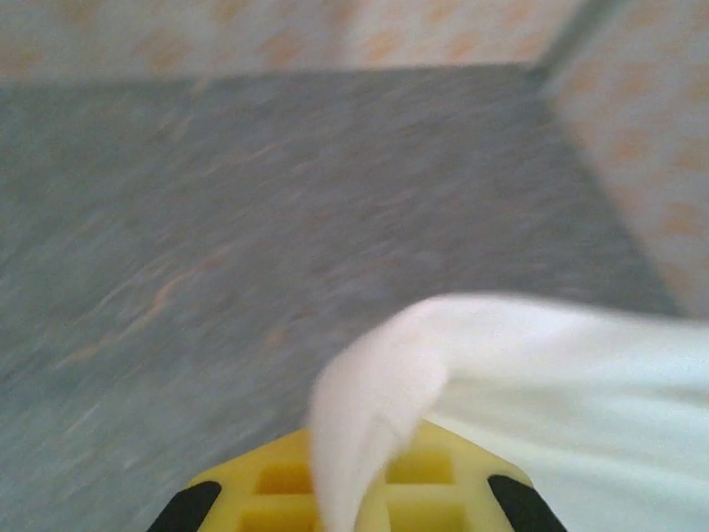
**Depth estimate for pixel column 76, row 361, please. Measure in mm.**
About 367 millimetres

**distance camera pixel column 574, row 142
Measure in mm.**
About 696 millimetres

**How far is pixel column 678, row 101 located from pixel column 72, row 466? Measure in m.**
About 0.829 metres

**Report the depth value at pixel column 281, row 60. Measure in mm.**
About 559 millimetres

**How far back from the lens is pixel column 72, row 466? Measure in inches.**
About 13.2 inches

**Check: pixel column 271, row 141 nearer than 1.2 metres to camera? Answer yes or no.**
Yes

